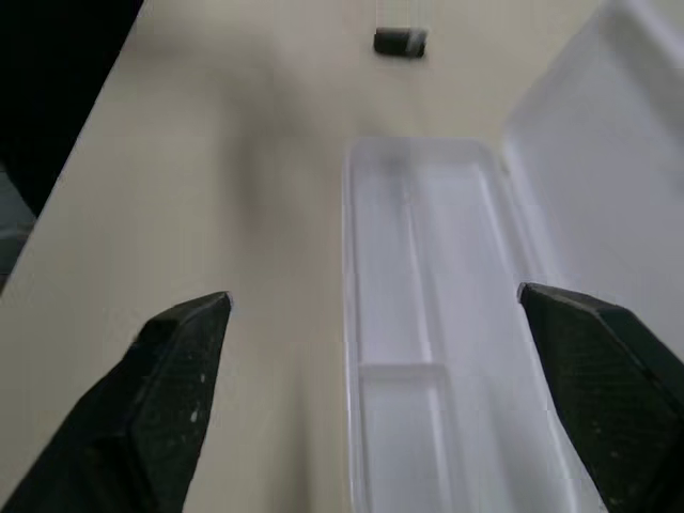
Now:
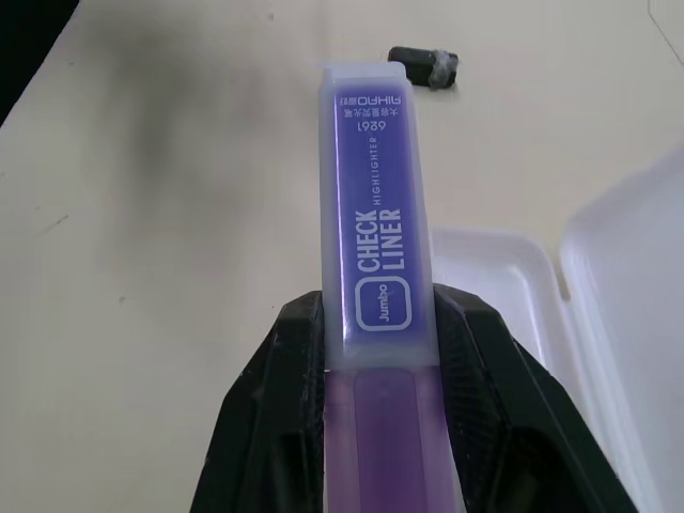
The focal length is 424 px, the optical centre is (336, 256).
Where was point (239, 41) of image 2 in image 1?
[265, 33]
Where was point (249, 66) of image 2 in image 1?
[274, 49]
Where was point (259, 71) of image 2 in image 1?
[281, 51]
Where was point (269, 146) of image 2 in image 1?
[294, 97]
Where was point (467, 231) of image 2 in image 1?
[437, 141]
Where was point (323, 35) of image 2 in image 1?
[325, 26]
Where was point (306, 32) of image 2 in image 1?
[312, 25]
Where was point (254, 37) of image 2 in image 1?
[276, 30]
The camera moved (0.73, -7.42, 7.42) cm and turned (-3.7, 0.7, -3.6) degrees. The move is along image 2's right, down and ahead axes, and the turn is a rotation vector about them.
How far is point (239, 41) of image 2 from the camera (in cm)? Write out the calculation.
Same point in image 1: (265, 33)
Lens distortion: small
With the camera's turn undone = (265, 33) rotated by (3.7, -0.7, 3.6) degrees = (272, -8)
Parallax in y = -8 - 41 = -49 px
Pixels from centre = -8 - 256 = -264 px
Depth = (focal length × move down - pixels from centre × move ahead) / parallax = (424 × (-7.42) - (-264) × 7.42) / (-49) = (-3146.08 - (-1958.88)) / (-49) = -1187.2 / (-49) = 24.2 cm
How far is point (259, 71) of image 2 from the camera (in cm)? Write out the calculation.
Same point in image 1: (281, 51)
Lens distortion: small
With the camera's turn undone = (281, 51) rotated by (3.7, -0.7, 3.6) degrees = (288, 12)
Parallax in y = 12 - 71 = -59 px
Pixels from centre = 12 - 256 = -244 px
Depth = (focal length × move down - pixels from centre × move ahead) / parallax = (424 × (-7.42) - (-244) × 7.42) / (-59) = (-3146.08 - (-1810.48)) / (-59) = -1335.6 / (-59) = 22.6 cm
